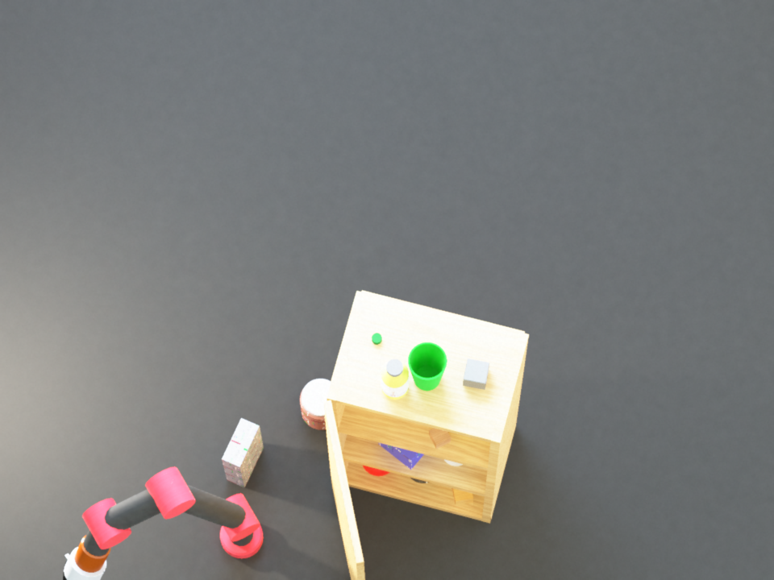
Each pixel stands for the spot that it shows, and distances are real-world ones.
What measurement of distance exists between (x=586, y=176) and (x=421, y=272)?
1.336ft

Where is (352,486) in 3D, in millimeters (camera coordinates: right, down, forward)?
(-69, 398, 5585)

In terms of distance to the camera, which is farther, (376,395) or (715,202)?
(715,202)

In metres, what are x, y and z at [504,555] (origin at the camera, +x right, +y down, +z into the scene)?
(0.235, 0.532, 5.542)

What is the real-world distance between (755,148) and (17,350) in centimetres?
159.6

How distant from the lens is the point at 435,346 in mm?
4920

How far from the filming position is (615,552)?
18.184 ft

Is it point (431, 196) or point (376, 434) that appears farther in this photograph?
point (431, 196)

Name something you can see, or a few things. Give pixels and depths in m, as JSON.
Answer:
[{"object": "cube", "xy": [439, 437], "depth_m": 5.151}, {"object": "cup", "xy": [427, 365], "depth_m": 5.009}]

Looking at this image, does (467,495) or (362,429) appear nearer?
(362,429)

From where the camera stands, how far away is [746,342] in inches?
223.54

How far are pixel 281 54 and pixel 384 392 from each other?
1.157m

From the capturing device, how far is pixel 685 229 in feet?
18.885

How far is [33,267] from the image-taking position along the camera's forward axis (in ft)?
18.830

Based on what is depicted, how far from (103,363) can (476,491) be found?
33.53 inches

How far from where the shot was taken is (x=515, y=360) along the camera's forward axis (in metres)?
5.017

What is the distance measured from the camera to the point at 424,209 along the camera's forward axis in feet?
18.943

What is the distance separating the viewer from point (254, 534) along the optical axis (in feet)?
18.120
